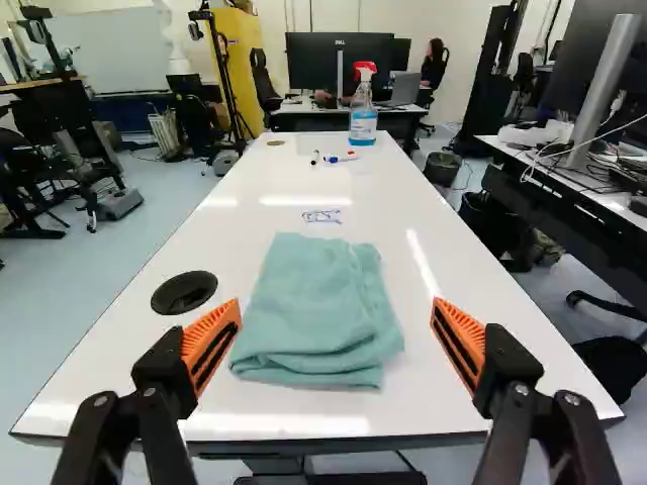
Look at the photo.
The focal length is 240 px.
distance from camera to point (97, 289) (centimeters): 141
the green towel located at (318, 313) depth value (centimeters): 28
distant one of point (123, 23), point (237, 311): point (123, 23)
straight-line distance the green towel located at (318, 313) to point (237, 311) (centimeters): 12
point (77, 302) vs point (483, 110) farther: point (483, 110)
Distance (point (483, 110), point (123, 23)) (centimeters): 542
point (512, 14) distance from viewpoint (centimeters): 266
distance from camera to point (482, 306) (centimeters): 32
